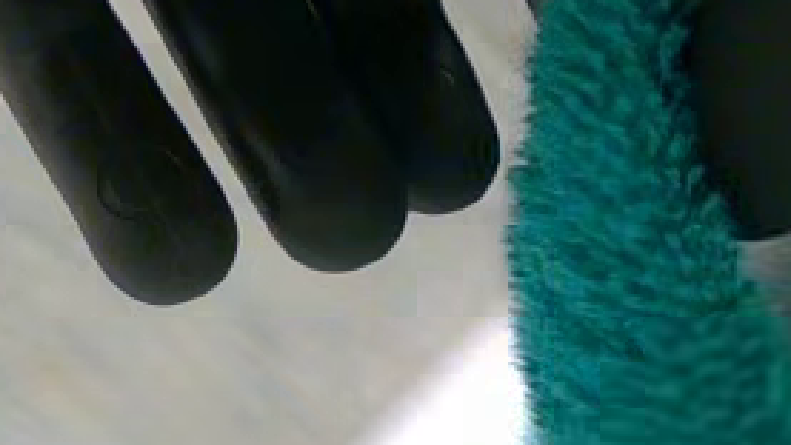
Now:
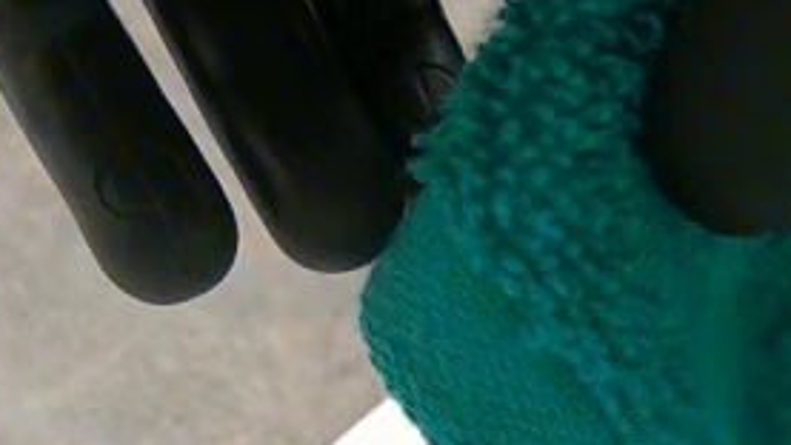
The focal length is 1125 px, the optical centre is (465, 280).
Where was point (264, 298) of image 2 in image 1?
[164, 423]
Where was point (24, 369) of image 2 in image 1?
out of view
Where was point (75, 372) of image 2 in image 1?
out of view
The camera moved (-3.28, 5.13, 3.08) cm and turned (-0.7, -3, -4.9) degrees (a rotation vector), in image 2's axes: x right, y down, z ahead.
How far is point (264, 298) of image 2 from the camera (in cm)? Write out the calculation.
Match in image 1: (164, 423)
Lens distortion: small
Without the rotation = (164, 423) rotated by (0.7, 3, 4.9) degrees = (216, 384)
Parallax in y = 384 - 298 = 86 px
Pixels from centre = 384 - 280 = 104 px
Depth = (focal length * move down - pixels from centre * move ahead) / parallax = (1125 * 5.13 - 104 * 3.08) / 86 = (5771.25 - 320.32) / 86 = 5450.93 / 86 = 63.4 cm
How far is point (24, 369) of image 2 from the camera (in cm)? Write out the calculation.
Match in image 1: out of view, so can't triangulate
Estimated depth ~ 60.2 cm
